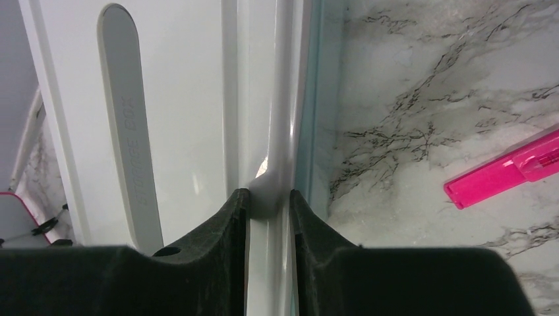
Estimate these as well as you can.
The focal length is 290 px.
the surface at x=108, y=132-the surface at x=261, y=257 closer to camera:
the surface at x=261, y=257
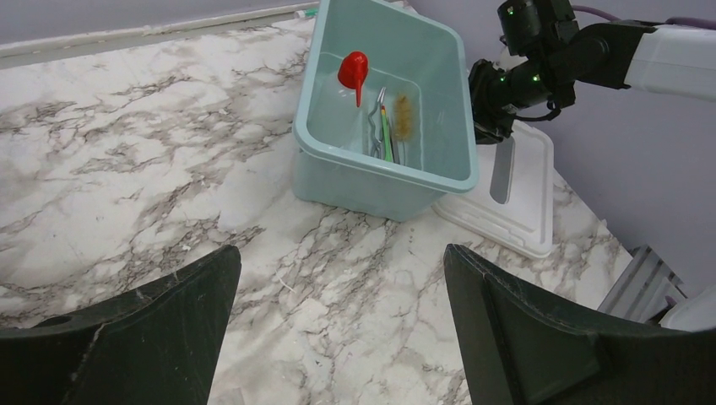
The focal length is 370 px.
the surface at x=355, y=250-the surface at x=437, y=211 closer to camera:
the surface at x=355, y=250
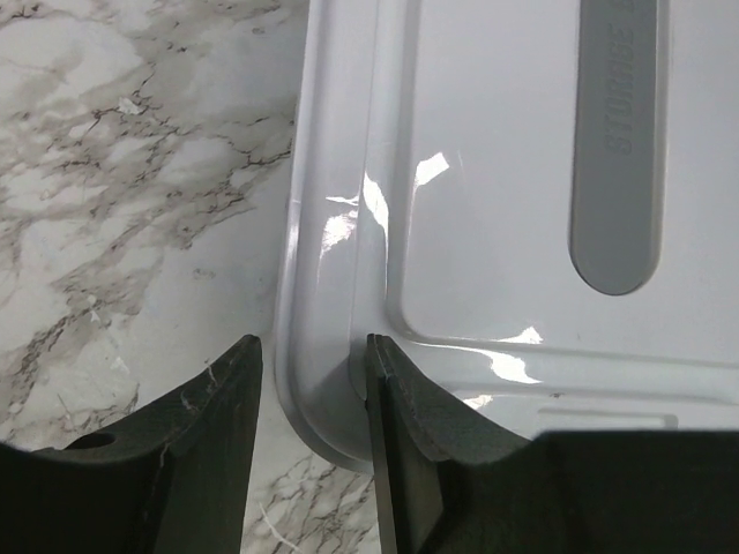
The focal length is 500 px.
the surface at x=116, y=223-the surface at x=483, y=34 closer to camera:
the surface at x=483, y=34
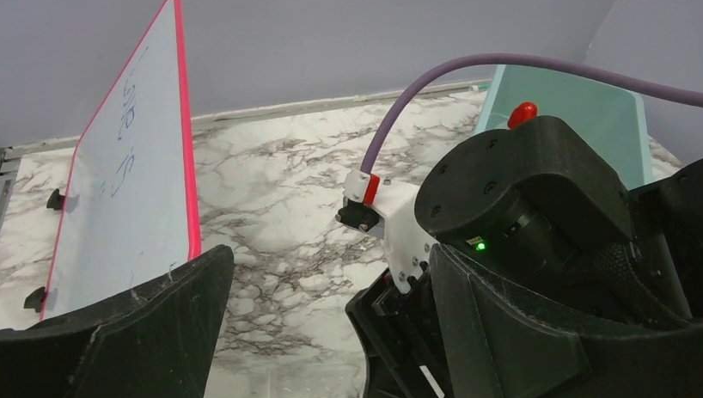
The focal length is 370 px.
the surface at x=403, y=199-the surface at x=578, y=234 closer to camera:
the surface at x=578, y=234
